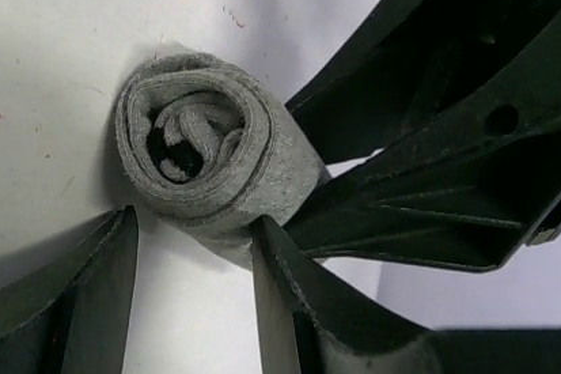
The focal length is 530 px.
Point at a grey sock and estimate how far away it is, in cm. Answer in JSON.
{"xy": [218, 157], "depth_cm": 12.8}
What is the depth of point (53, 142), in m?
0.124
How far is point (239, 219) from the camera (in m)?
0.134
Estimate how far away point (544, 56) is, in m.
0.121
